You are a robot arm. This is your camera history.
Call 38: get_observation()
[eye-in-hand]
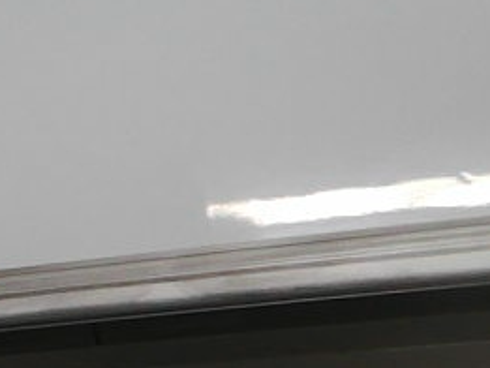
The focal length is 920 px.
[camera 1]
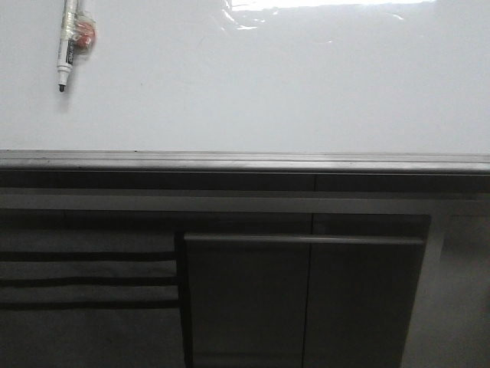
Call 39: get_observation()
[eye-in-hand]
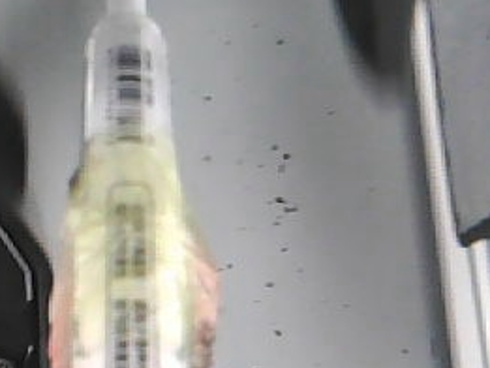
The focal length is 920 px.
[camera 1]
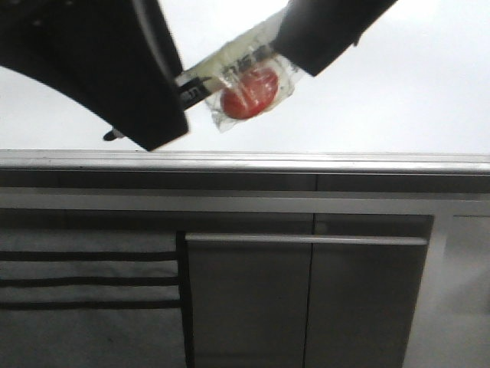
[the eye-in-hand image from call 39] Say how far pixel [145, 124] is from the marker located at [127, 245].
0.025 m

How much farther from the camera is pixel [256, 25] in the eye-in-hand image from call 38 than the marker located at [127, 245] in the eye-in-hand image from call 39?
0.196 m

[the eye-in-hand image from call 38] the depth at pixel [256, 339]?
0.352 m

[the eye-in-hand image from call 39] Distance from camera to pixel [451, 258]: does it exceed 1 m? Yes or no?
No

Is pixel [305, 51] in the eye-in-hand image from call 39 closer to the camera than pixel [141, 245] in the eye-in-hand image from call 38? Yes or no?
No

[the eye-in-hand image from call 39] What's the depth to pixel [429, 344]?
1.068 m

